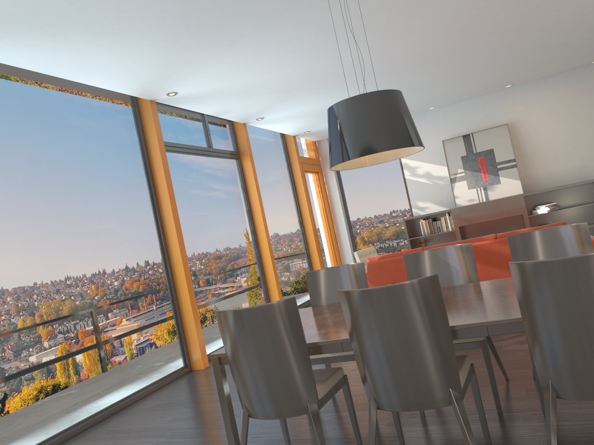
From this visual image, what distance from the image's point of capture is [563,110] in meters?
9.26

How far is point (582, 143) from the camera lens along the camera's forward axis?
917 cm

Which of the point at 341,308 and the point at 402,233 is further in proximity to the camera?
the point at 402,233

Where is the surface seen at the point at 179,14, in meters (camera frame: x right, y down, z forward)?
(-0.92, -1.60, 4.03)

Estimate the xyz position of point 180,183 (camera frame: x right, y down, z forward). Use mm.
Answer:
(-1468, -438, 6494)

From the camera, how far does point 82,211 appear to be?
4936mm

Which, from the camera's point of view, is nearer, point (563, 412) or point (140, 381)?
point (563, 412)

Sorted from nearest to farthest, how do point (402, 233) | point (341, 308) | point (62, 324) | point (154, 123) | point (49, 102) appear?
point (341, 308) < point (62, 324) < point (49, 102) < point (154, 123) < point (402, 233)

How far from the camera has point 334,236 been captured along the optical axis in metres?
10.8

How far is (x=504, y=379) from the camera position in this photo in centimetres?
353

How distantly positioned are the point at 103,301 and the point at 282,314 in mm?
3056

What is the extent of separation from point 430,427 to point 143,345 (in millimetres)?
3309

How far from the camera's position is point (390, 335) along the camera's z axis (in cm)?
224

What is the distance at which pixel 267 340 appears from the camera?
2.49 meters

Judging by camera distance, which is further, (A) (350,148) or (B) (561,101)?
(B) (561,101)

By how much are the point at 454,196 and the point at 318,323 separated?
23.9 ft

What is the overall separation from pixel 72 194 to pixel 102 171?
52 centimetres

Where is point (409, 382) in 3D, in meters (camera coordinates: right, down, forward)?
(0.49, 0.73, 2.26)

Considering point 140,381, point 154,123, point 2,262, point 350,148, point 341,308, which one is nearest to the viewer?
point 350,148

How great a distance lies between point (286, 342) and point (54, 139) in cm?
347

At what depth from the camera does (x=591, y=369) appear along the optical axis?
199 centimetres

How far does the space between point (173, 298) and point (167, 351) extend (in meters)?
0.60

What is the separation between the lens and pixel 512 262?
6.93ft
